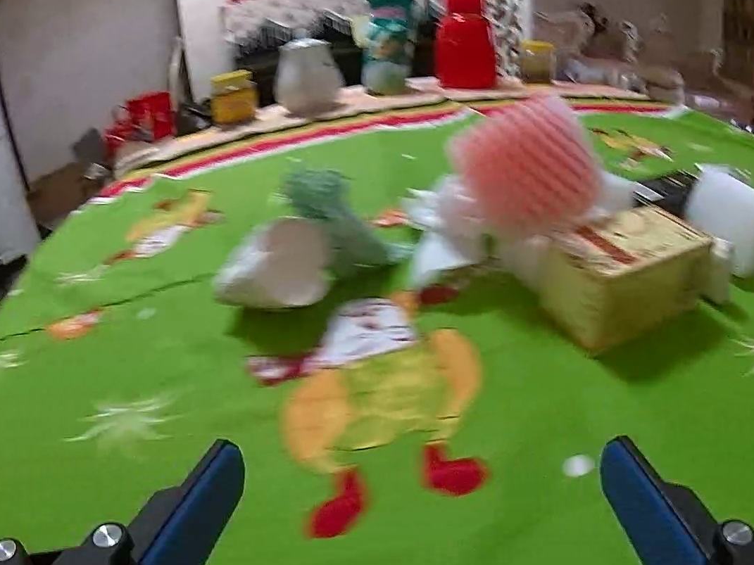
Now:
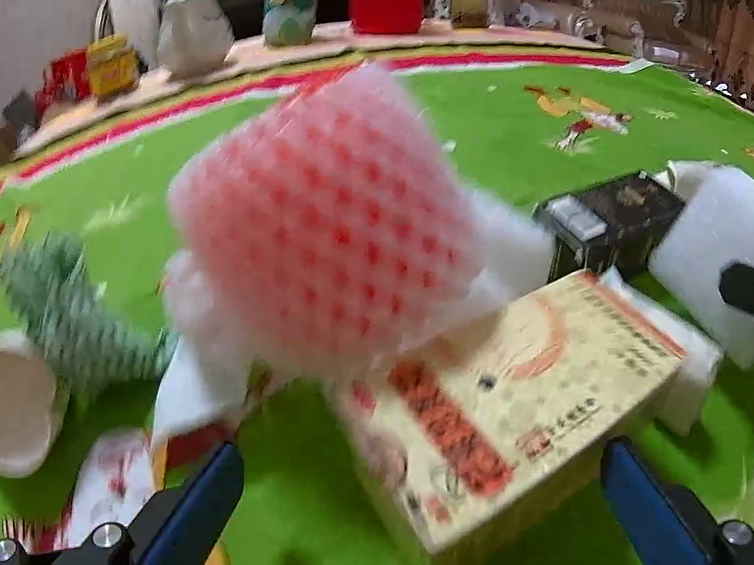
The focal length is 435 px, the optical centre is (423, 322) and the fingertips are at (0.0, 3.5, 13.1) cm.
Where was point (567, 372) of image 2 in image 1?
[655, 235]
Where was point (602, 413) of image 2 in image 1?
[674, 249]
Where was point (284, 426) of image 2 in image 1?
[493, 289]
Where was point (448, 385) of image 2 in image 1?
[600, 234]
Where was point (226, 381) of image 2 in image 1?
[472, 247]
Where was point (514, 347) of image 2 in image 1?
[628, 226]
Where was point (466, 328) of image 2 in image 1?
[603, 219]
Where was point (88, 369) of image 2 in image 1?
[353, 250]
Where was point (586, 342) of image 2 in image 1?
[661, 227]
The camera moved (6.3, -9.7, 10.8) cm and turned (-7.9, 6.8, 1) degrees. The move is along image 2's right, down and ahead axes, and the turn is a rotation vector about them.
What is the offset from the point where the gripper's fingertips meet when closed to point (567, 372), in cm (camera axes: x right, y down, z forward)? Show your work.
Match in image 1: (655, 235)
Lens distortion: too large to triangulate
Depth ≈ 11.3 cm
Right of the camera ≈ 3.9 cm
Down from the camera ≈ 1.4 cm
From the fingertips = (right, down, depth) - fingertips = (3.9, 1.4, 11.3) - (0.0, 3.5, 13.1) = (3.9, -2.1, -1.8) cm
Between the fingers? no
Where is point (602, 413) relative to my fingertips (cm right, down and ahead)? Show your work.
Match in image 1: (674, 249)
Lens distortion: too large to triangulate
Depth ≈ 10.4 cm
Right of the camera ≈ 4.6 cm
Down from the camera ≈ 2.4 cm
From the fingertips = (right, down, depth) - fingertips = (4.6, 2.4, 10.4) - (0.0, 3.5, 13.1) = (4.6, -1.1, -2.7) cm
Between the fingers? no
